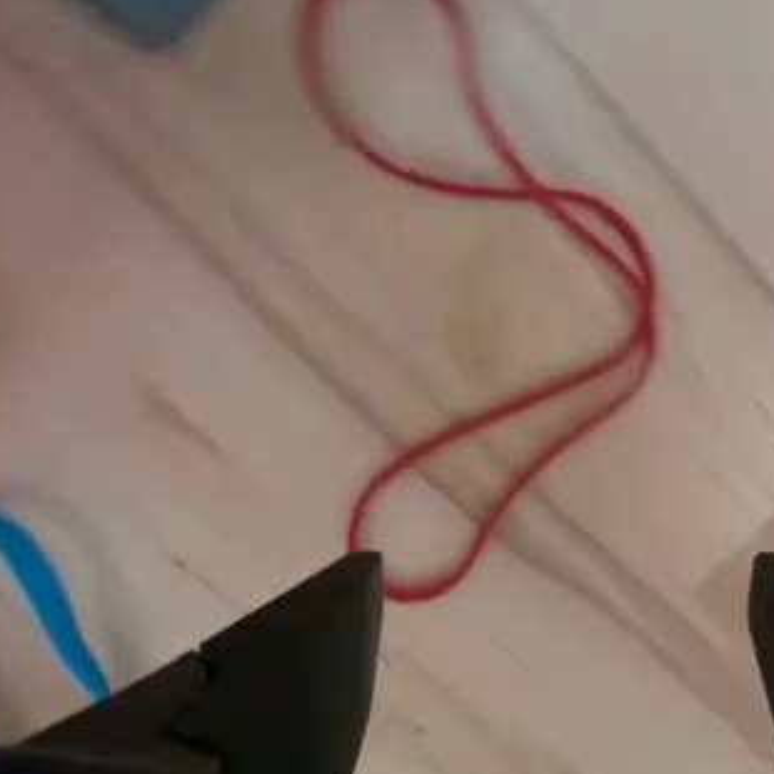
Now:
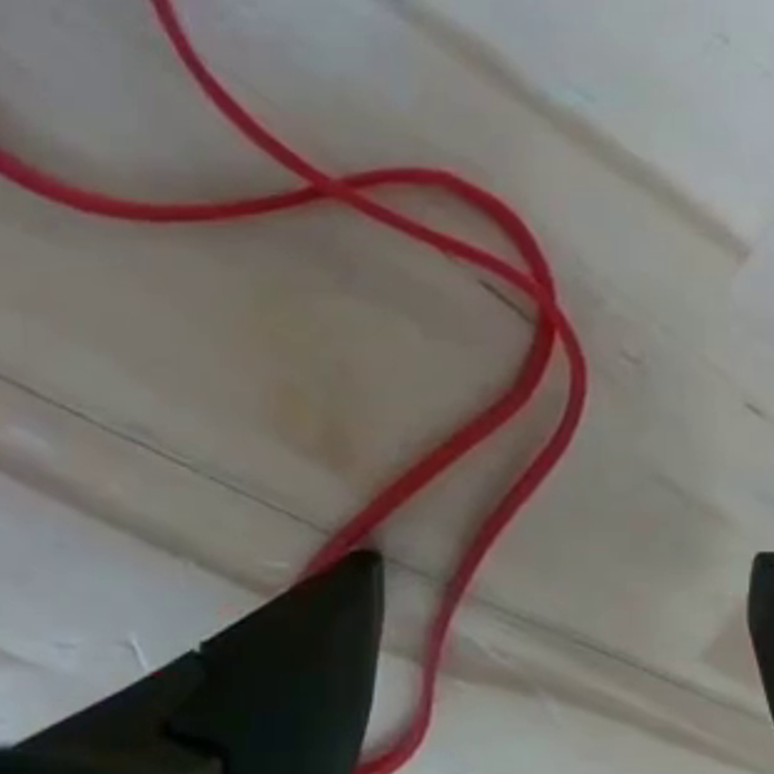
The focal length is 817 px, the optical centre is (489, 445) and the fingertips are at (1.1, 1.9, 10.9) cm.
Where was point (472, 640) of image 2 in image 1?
[523, 520]
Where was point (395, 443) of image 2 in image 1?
[521, 371]
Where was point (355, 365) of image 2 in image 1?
[511, 312]
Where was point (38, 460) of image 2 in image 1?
[291, 321]
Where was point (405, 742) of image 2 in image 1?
[452, 577]
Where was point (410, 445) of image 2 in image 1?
[530, 375]
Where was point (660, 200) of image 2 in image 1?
[733, 254]
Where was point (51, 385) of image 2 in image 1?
[317, 274]
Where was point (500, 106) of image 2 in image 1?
[649, 169]
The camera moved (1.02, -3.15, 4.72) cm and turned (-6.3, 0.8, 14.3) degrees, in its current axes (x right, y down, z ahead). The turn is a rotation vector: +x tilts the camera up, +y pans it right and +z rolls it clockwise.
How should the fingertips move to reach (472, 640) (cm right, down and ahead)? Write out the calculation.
In image 1: (523, 520)
Lens distortion: small
Without the rotation = (523, 520) rotated by (6.3, -0.8, -14.3) degrees = (518, 422)
Disparity in y = 422 - 640 = -218 px
Pixels from centre = 422 - 445 = -23 px
Depth = (focal length * move down - pixels from centre * move ahead) / disparity = (817 * (-3.15) - (-23) * 4.72) / (-218) = (-2573.55 - (-108.56)) / (-218) = -2464.99 / (-218) = 11.3 cm
Right of the camera = (x - centre x) * depth / focal length = (472 - 489) * 11.3 / 817 = -0.2 cm
Down from the camera = (y - centre y) * depth / focal length = (640 - 445) * 11.3 / 817 = 2.7 cm
From the fingertips = (right, down, depth) - fingertips = (-0.2, 2.7, 11.3) - (1.1, 1.9, 10.9) = (-1.3, 0.8, 0.4) cm
Would the fingertips close on that exact spot? yes
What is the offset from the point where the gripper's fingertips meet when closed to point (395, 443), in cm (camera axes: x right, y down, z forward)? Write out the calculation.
In image 1: (521, 371)
Lens distortion: small
Without the rotation = (521, 371) rotated by (6.3, -0.8, -14.3) degrees = (479, 276)
Disparity in y = 276 - 443 = -167 px
Pixels from centre = 276 - 445 = -169 px
Depth = (focal length * move down - pixels from centre * move ahead) / disparity = (817 * (-3.15) - (-169) * 4.72) / (-167) = (-2573.55 - (-797.68)) / (-167) = -1775.87 / (-167) = 10.6 cm
Right of the camera = (x - centre x) * depth / focal length = (395 - 489) * 10.6 / 817 = -1.2 cm
Down from the camera = (y - centre y) * depth / focal length = (443 - 445) * 10.6 / 817 = 0.0 cm
From the fingertips = (right, down, depth) - fingertips = (-1.2, 0.0, 10.6) - (1.1, 1.9, 10.9) = (-2.3, -1.9, -0.3) cm
Would the fingertips close on that exact spot? no
